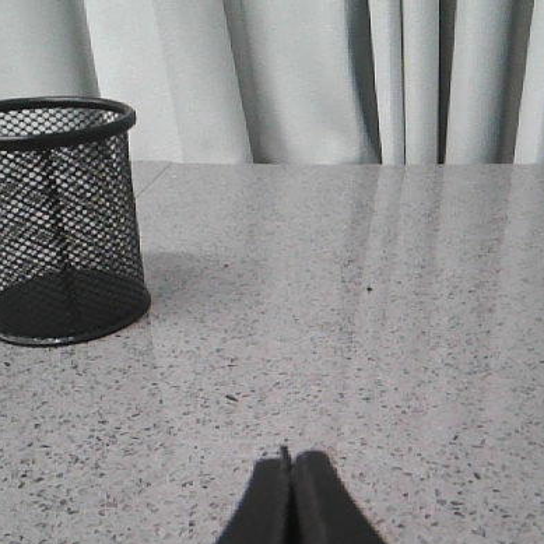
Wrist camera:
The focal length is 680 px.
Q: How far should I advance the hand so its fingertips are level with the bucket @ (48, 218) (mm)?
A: Approximately 198 millimeters.
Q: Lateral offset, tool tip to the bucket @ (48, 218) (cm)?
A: Left: 10.4 centimeters.
